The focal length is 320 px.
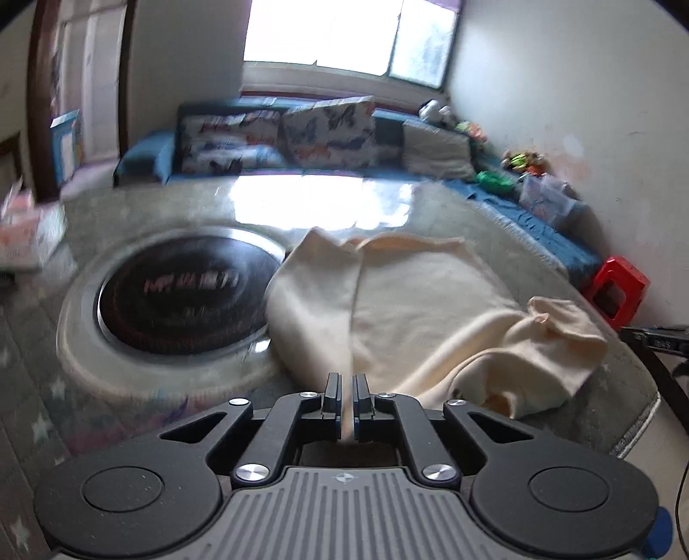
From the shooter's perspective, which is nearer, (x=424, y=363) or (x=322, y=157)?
(x=424, y=363)

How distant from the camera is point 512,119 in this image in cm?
210.1

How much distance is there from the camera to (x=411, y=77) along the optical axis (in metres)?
2.580

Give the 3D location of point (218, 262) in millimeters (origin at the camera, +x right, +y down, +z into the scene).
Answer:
(-157, -51, 369)

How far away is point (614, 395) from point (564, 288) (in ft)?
0.796

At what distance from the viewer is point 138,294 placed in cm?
30.3

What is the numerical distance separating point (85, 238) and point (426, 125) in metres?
2.372

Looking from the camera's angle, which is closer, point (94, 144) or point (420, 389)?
point (420, 389)

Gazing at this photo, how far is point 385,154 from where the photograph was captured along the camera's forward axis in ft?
7.016

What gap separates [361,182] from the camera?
0.686 m

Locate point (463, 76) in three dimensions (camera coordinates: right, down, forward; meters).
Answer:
(1.157, -2.266, 2.437)

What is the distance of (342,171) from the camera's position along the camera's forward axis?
185.0 cm

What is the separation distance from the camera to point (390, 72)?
8.161 feet

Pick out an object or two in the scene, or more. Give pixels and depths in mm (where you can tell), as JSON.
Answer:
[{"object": "rumpled sleeve", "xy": [555, 344], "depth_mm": 326}, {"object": "round black built-in cooktop", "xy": [181, 293], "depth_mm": 317}, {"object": "cream garment", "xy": [413, 301], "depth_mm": 359}, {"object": "glass-topped table", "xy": [181, 202]}, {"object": "box", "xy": [26, 232]}]

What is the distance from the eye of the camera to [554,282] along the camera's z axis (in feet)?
1.605

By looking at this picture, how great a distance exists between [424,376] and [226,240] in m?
0.311

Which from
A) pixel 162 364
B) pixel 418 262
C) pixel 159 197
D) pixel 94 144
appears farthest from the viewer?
pixel 94 144

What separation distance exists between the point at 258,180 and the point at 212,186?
98mm
